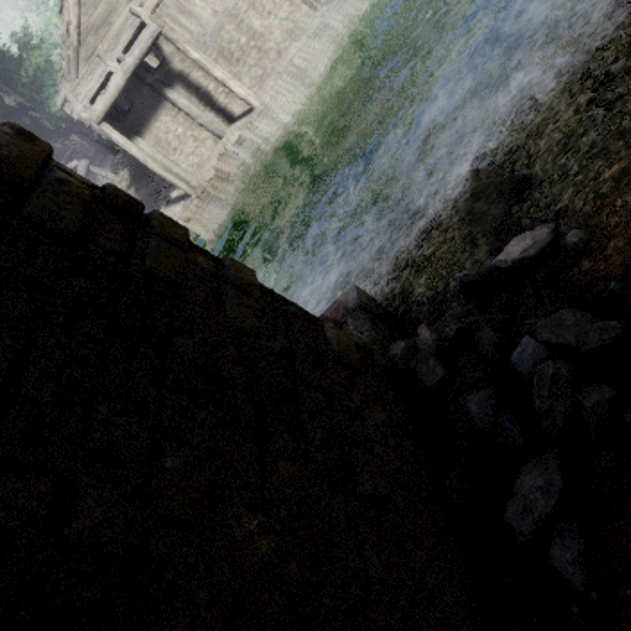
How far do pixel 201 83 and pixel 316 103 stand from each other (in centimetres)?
634

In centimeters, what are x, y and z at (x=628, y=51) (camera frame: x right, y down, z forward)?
(465, -394, 784)

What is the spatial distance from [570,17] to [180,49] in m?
17.0

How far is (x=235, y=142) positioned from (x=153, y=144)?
157 inches

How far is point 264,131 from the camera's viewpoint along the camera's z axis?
968 inches

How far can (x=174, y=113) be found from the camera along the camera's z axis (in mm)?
26107

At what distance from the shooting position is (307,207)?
18642 mm

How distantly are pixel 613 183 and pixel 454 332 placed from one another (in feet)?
8.74

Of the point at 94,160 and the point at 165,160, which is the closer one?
the point at 165,160

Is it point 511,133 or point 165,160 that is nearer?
point 511,133

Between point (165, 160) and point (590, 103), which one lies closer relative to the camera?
point (590, 103)

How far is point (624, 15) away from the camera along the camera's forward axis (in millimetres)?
8549

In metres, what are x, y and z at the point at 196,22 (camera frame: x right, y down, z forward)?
(-4.94, -12.57, 24.71)

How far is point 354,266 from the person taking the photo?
13.3m

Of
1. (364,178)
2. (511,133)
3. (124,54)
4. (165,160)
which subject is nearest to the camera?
(511,133)

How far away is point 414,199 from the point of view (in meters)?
12.3

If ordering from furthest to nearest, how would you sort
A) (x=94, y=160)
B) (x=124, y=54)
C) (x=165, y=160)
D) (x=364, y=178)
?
(x=94, y=160) > (x=165, y=160) > (x=124, y=54) > (x=364, y=178)

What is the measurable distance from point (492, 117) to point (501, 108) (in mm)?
244

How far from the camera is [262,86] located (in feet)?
84.9

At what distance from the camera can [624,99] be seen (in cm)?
723

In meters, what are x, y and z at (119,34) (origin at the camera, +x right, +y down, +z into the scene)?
(-7.84, -11.52, 24.03)

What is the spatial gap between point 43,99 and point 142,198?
610 inches

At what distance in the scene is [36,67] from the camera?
43093 mm
